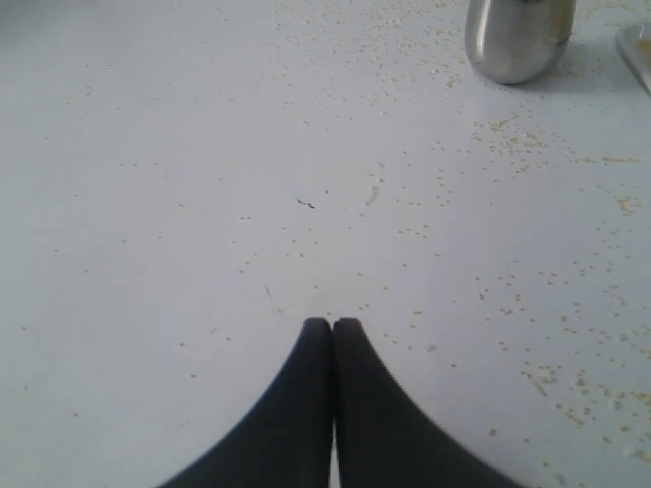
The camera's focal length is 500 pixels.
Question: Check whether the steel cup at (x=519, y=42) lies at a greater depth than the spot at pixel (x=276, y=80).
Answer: No

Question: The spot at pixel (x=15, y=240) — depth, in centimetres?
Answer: About 33.3 centimetres

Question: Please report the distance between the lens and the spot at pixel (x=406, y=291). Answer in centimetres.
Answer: About 27.3 centimetres

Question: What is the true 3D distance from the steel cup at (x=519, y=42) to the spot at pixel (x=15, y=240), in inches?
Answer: About 14.5 inches

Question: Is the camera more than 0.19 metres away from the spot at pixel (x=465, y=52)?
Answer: Yes

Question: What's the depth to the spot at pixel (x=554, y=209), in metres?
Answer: About 0.300 metres

